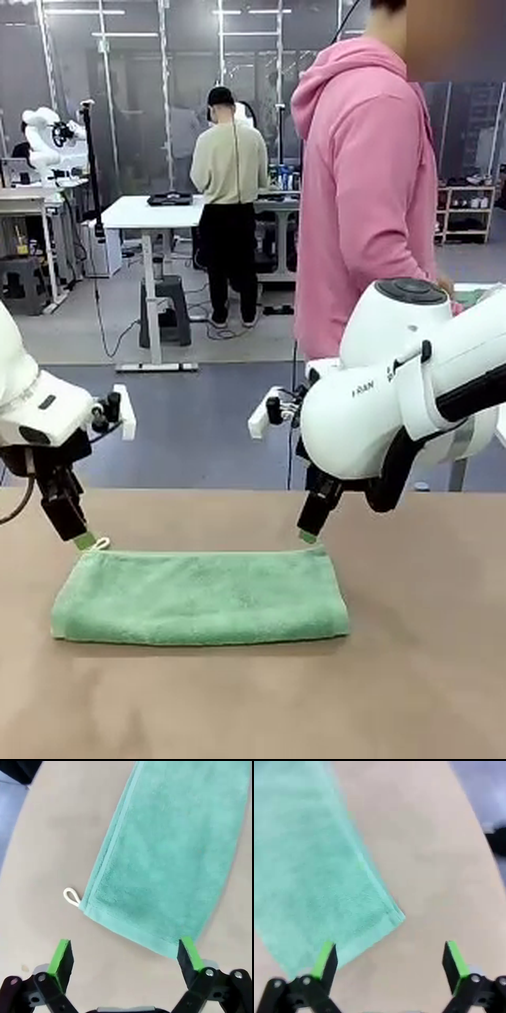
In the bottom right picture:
From the look of it, the towel seen at (300,882) is 21.4 cm from the camera.
From the camera's viewpoint, the farther of pixel (306,943) and pixel (494,897) is pixel (494,897).
Going straight from pixel (306,943) to the towel seen at (300,882) covers 7.6 cm.
From the viewpoint of this photo, pixel (322,805) is 21.3 cm away.
From the lens, pixel (326,867) is about 21.8 cm away.
In camera coordinates, pixel (476,836) has a depth of 24.8 cm.
Pixel (322,805) lies at a distance from pixel (326,867) of about 7.8 cm.
The distance between the lens and pixel (368,918) is 22.9 cm.
